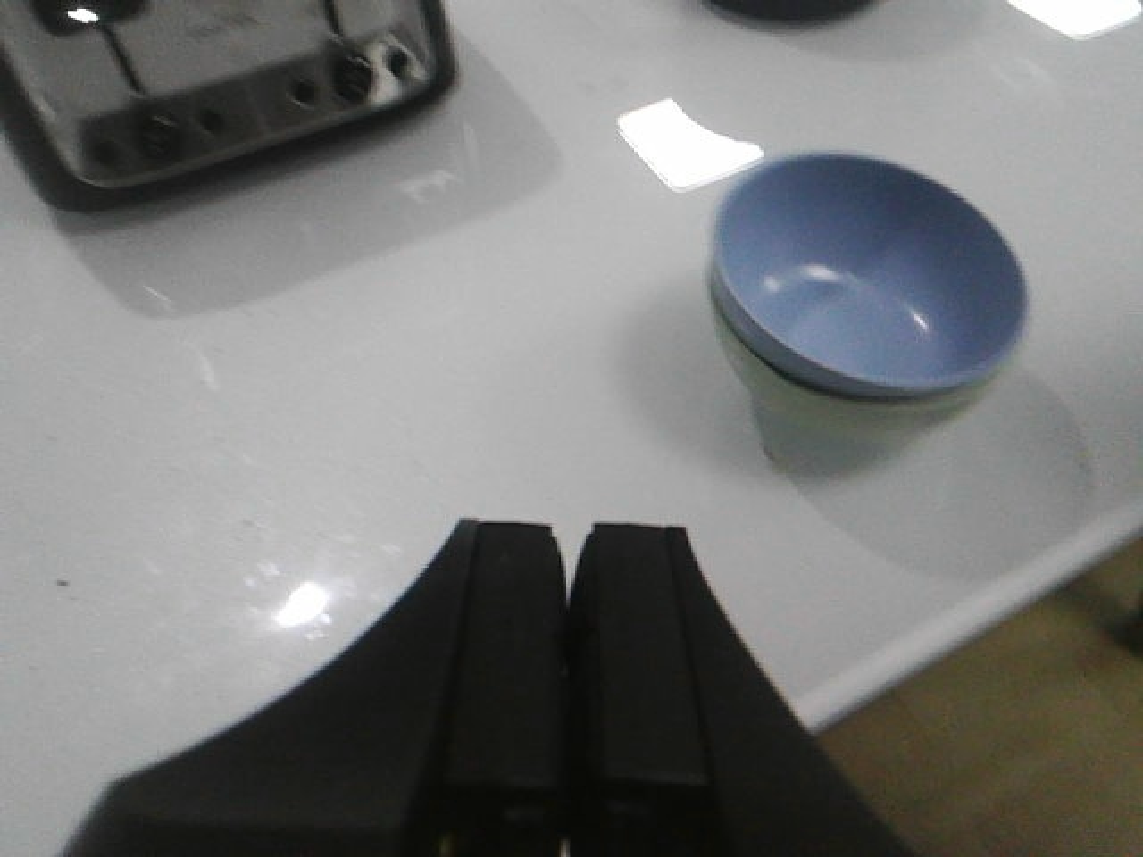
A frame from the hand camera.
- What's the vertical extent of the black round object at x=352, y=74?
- 0.059 meters.
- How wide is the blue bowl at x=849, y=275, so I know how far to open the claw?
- 0.135 meters.
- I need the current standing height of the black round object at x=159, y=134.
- 0.059 meters.
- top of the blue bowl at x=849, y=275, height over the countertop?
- 0.078 meters.
